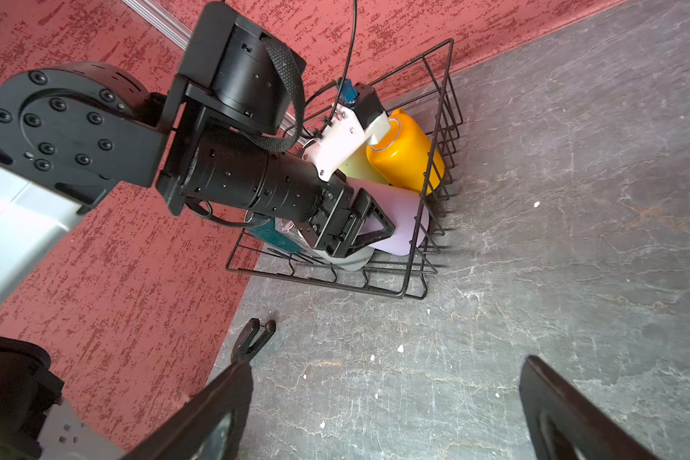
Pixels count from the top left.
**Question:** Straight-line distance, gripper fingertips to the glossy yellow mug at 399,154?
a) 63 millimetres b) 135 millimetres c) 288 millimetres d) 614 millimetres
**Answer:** c

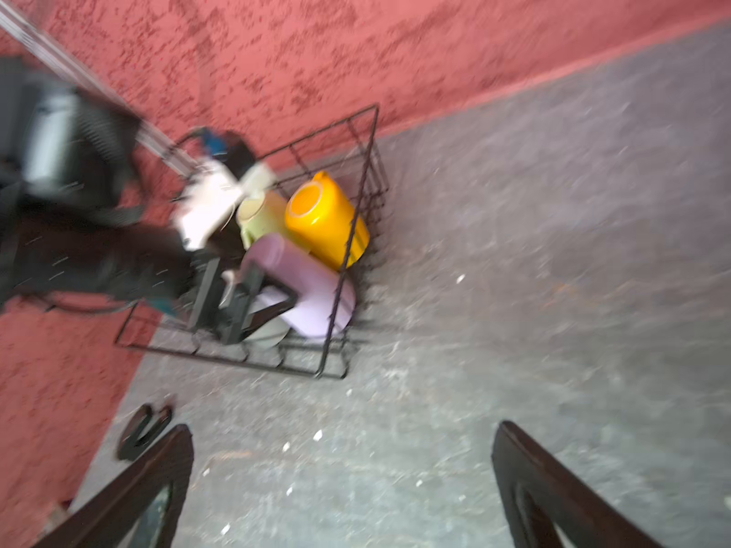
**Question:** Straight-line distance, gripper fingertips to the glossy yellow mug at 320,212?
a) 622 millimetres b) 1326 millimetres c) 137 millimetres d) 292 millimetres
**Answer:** d

